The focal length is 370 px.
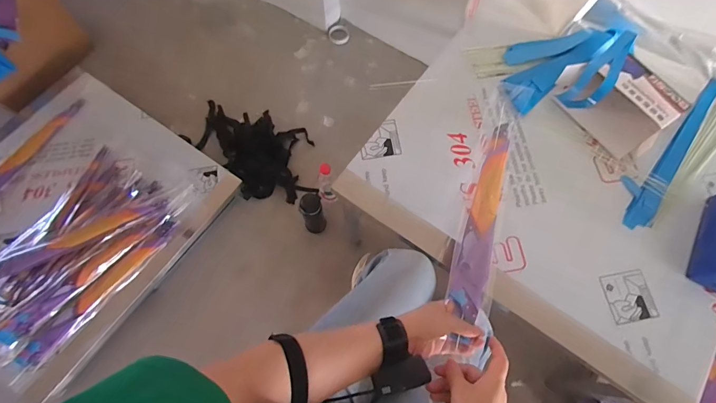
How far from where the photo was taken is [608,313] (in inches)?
27.53

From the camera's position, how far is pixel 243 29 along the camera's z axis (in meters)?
1.507

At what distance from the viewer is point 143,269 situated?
1.077m

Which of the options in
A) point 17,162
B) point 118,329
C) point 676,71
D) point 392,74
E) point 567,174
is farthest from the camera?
point 392,74

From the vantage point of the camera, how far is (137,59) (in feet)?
4.642

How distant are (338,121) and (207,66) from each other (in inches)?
22.43

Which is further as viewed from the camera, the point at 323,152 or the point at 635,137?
the point at 323,152

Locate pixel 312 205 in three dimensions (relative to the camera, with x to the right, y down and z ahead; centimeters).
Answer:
(-13.1, 1.2, 106.9)

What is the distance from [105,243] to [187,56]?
78.4 centimetres

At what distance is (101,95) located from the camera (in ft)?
4.195

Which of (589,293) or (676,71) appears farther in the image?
(676,71)

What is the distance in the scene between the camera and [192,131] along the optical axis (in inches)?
55.89

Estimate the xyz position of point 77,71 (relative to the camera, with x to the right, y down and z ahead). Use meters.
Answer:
(-1.030, -0.476, 1.392)

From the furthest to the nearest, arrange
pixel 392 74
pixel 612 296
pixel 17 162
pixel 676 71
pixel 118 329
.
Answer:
pixel 392 74, pixel 17 162, pixel 118 329, pixel 676 71, pixel 612 296

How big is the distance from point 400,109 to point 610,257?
537 mm

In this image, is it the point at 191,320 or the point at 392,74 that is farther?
the point at 392,74

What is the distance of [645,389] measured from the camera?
2.135 ft

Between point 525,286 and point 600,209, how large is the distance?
0.230 meters

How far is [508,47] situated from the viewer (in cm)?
91.3

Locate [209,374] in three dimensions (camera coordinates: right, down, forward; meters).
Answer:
(-0.158, 0.184, 0.399)

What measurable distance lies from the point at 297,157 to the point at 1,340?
907 mm

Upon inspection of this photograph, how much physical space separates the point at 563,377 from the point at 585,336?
438 mm

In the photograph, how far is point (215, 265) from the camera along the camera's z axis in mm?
1132
